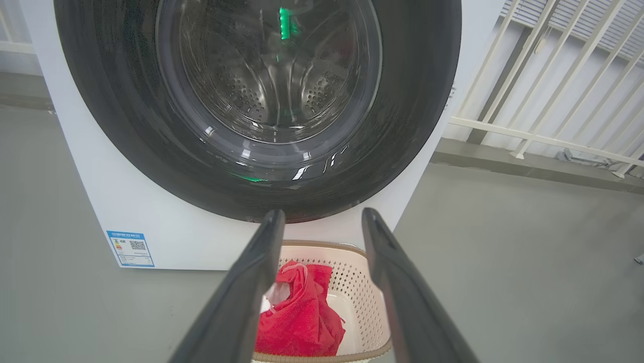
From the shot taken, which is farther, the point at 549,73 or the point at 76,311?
the point at 549,73

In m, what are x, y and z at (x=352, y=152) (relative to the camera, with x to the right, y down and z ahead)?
(0.054, -0.072, 0.443)

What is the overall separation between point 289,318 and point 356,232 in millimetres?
235

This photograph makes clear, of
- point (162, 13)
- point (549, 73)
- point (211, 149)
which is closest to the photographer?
point (162, 13)

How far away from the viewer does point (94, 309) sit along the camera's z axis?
1.431 feet

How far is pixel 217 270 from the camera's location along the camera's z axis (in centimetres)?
57.1

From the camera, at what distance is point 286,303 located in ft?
1.350

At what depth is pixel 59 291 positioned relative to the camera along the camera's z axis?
0.438 m

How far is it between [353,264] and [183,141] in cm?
43.8

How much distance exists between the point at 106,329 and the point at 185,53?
0.494 meters

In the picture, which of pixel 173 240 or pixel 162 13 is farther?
pixel 173 240

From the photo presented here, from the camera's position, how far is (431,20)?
12.05 inches

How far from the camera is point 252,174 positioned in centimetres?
44.9

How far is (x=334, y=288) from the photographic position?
615 mm

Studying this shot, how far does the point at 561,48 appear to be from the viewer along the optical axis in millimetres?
1034

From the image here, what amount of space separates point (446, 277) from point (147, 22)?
931 mm

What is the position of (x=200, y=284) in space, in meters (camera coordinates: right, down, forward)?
(-0.271, 0.206, 0.538)

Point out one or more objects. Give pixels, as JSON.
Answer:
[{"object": "steel drum", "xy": [271, 85]}]
